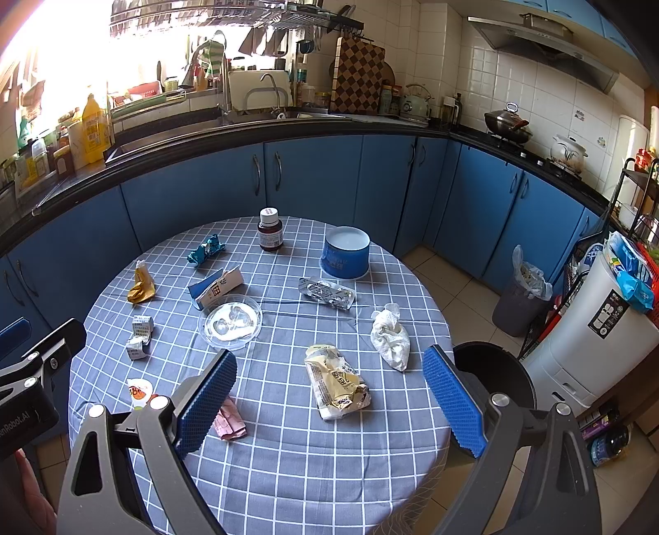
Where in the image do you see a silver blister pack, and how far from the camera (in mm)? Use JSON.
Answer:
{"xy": [328, 292], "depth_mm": 338}

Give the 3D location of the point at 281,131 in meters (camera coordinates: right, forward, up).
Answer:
(-0.129, 0.586, 0.398)

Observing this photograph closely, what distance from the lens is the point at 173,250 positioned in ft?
1.426

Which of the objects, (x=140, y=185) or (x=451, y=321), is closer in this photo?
(x=140, y=185)

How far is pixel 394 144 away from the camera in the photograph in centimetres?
89.5

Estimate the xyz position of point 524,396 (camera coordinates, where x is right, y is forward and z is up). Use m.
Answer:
(0.361, 0.327, -0.216)

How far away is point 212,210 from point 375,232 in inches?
30.56

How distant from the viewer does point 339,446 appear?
21.3 cm

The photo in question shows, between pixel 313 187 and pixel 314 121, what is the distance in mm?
215

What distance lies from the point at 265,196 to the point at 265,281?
0.380 m

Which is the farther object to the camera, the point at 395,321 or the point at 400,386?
the point at 395,321

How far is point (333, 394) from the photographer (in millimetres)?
245

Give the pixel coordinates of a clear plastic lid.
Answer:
(231, 321)

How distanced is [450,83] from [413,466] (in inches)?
80.00

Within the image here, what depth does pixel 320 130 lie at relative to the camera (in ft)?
2.164

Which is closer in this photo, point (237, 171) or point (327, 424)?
point (327, 424)

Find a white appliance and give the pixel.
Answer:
[597,333]

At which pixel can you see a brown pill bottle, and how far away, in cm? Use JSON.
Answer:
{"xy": [270, 231], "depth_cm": 41.9}

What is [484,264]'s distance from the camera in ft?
4.243

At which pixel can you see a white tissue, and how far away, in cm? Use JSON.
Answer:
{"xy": [389, 338], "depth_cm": 29.3}

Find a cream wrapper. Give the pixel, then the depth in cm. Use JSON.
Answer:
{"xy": [336, 383], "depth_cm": 24.6}

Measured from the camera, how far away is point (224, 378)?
96 millimetres

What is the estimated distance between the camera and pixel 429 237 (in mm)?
1535
